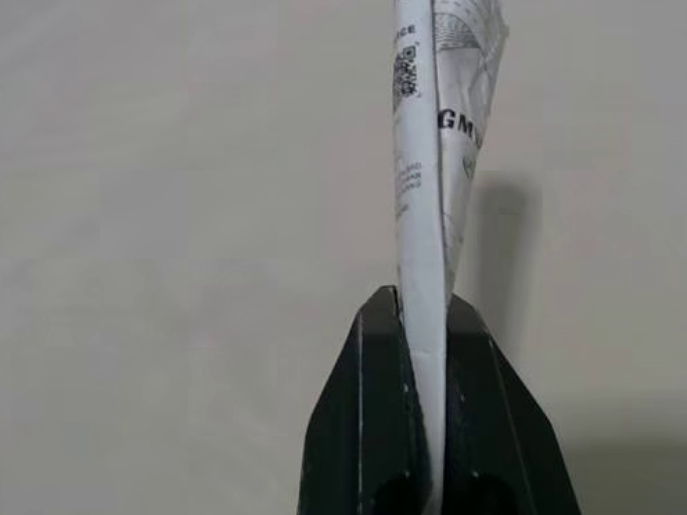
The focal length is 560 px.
Looking through the camera, the folded printed paper seen at (438, 114) is about 10.1 cm away.
Judging by eye, the surface at (425, 144) is 9.8 cm from the camera.
Comparing the surface at (466, 489) and the surface at (194, 320), the more distant object is the surface at (194, 320).
